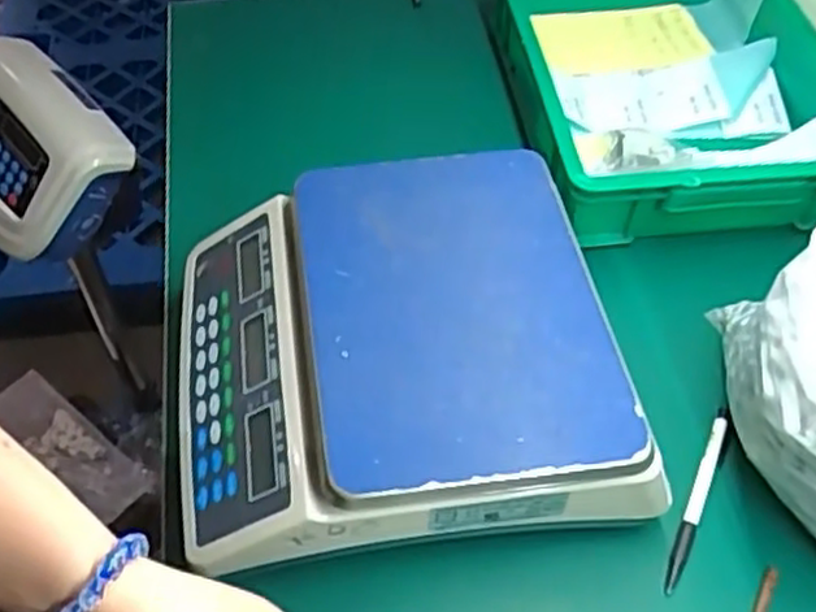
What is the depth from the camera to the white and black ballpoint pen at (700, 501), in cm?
58.5
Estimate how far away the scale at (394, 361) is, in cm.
58.1
